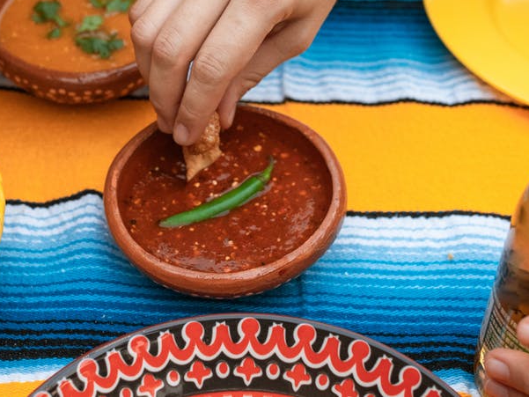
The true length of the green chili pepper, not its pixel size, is 0.07 m.
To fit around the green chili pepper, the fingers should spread 0.01 m.
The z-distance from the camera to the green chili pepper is 0.69 m.
